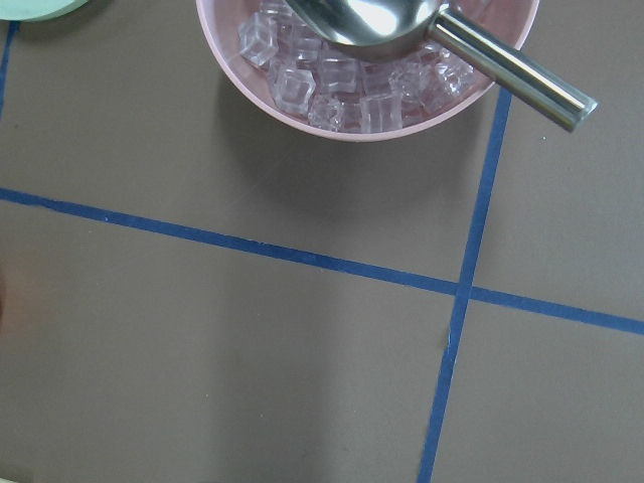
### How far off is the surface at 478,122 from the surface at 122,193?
28.3 cm

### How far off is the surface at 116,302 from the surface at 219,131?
16.0 cm

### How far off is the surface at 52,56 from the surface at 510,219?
38.6 cm

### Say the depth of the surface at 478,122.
35.1 cm

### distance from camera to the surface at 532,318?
34.7 cm

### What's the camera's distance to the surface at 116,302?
37.2 cm

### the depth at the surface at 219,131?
36.7 cm

